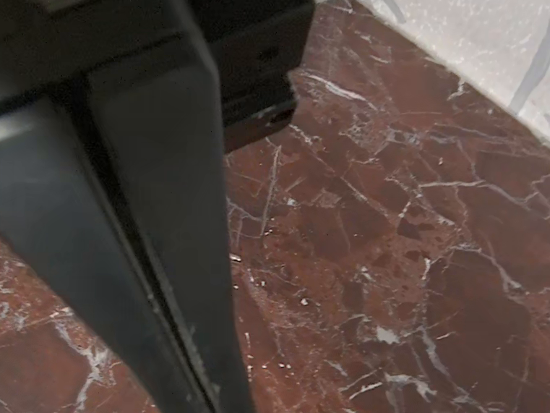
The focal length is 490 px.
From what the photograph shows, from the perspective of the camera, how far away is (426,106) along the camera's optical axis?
2.259 ft

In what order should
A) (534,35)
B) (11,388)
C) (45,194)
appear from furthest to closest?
(534,35) > (11,388) > (45,194)

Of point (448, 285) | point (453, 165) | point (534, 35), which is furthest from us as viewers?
point (534, 35)

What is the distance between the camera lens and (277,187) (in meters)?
0.550

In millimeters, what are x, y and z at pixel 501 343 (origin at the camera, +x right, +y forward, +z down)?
(204, 437, 117)

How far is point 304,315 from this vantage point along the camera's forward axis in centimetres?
43.7

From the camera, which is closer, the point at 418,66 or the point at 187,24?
the point at 187,24

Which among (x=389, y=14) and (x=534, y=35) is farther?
(x=389, y=14)

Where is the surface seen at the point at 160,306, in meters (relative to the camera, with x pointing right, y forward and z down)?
(-0.021, 0.086, 0.017)

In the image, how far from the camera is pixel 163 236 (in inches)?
3.27

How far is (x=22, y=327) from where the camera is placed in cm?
40.4

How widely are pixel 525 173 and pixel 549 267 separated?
0.142 m

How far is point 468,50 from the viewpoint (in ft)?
2.514

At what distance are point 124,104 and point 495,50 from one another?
761 mm

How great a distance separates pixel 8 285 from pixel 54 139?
41.8cm

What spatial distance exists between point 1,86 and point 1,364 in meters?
0.379

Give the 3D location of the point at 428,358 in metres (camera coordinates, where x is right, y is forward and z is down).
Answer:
(0.132, 0.419, 0.125)

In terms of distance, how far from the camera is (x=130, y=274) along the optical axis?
3.24 inches

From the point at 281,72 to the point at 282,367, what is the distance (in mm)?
315

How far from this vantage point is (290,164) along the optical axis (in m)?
0.578

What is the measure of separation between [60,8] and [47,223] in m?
0.033

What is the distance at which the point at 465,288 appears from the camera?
477mm
